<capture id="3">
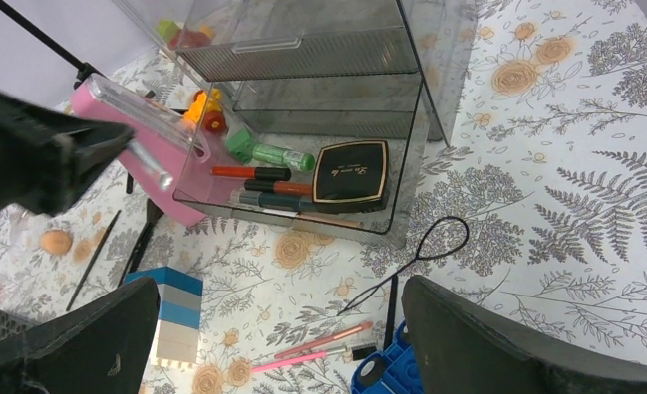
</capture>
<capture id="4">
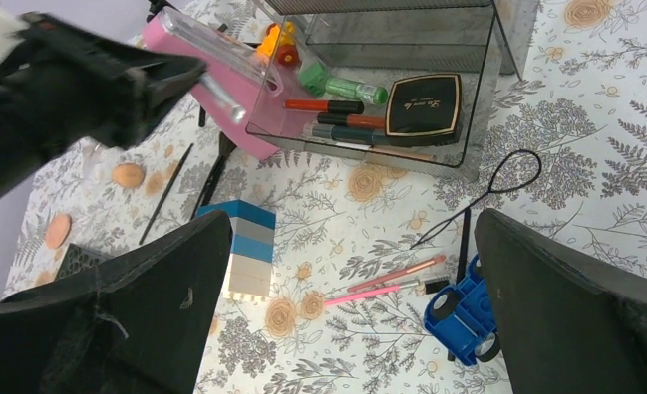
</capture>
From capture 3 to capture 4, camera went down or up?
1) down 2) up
1
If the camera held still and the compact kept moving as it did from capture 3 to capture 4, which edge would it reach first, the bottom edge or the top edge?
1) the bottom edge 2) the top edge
2
